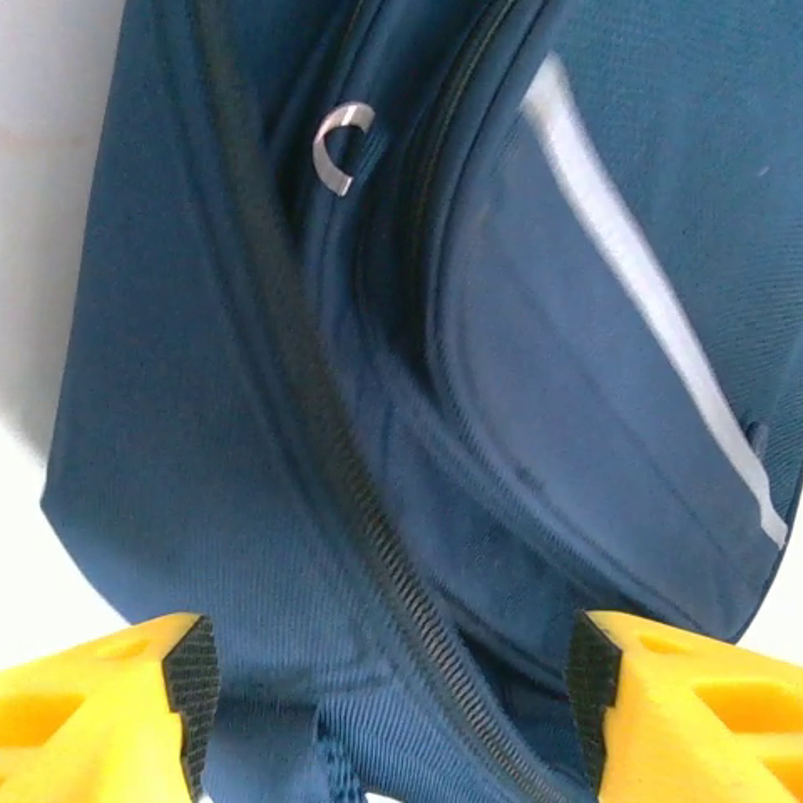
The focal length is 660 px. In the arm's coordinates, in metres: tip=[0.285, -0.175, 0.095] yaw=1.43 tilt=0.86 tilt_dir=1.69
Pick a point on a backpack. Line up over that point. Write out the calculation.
Backpack: pixel (420, 193)
Spot straight below the gripper: (335, 609)
Gap right in the picture ≈ 0.035 m
Gap up in the picture ≈ 0.062 m
Picture right, in the arm's axes = (cos(yaw), sin(yaw)) = (cos(1.43), sin(1.43)) = (0.140, 0.990)
Picture up, in the arm's axes = (-sin(yaw), cos(yaw)) = (-0.990, 0.140)
Move = gap right × picture right + gap up × picture up = 0.035 × (0.140, 0.990) + 0.062 × (-0.990, 0.140) = (-0.056, 0.043) m
New position = tip + move = (0.285, -0.175) + (-0.056, 0.043) = (0.229, -0.132) m
Distance to move = √((-0.056)² + 0.043²) = 0.071 m
Lined up before the move (within 0.02 m)? 0.071 ≥ 0.02, so no
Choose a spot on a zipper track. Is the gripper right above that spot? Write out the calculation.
Zipper track: pixel (432, 644)
Spot straight below the gripper: (335, 609)
Gap right in the picture ≈ 0.009 m
Gap up in the picture ≈ -0.006 m
Picture right, in the arm's axes = (cos(yaw), sin(yaw)) = (cos(1.43), sin(1.43)) = (0.140, 0.990)
Picture up, in the arm's axes = (-sin(yaw), cos(yaw)) = (-0.990, 0.140)
Move = gap right × picture right + gap up × picture up = 0.009 × (0.140, 0.990) + (-0.006) × (-0.990, 0.140) = (0.007, 0.008) m
New position = tip + move = (0.285, -0.175) + (0.007, 0.008) = (0.292, -0.167) m
Distance to move = √(0.007² + 0.008²) = 0.011 m
Lined up (within 0.02 m)? 0.011 < 0.02, so yes
